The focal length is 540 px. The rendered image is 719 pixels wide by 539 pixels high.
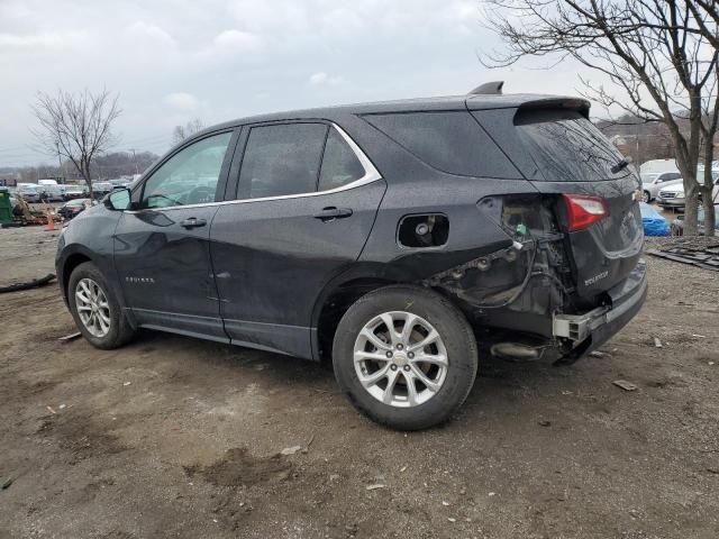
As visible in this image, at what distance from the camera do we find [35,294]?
7293 mm

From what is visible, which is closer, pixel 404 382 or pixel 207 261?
pixel 404 382

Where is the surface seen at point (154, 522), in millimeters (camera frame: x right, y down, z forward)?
(-894, 1105, 2367)

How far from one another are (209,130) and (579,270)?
2662mm

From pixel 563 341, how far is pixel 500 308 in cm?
41

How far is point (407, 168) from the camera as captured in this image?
2.95 metres

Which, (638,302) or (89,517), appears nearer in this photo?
(89,517)

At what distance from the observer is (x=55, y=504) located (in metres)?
2.53

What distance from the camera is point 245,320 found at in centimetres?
357

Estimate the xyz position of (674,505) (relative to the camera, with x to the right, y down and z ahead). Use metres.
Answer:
(1.34, 1.00, 2.30)

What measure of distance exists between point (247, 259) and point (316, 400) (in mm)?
995

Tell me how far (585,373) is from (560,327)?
1.19 meters

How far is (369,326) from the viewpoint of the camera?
9.84 feet

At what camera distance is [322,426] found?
10.3 feet

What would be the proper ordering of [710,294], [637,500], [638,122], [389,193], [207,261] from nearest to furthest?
[637,500], [389,193], [207,261], [710,294], [638,122]

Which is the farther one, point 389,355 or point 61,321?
point 61,321

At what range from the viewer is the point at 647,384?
3.50m

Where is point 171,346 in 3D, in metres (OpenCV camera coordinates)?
(-1.62, 0.66, 4.67)

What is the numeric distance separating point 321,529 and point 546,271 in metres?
1.59

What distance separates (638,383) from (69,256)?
4.61m

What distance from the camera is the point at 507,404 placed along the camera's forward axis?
327 centimetres

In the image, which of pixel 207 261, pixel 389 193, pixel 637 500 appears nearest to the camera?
pixel 637 500

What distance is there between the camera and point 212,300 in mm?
3711
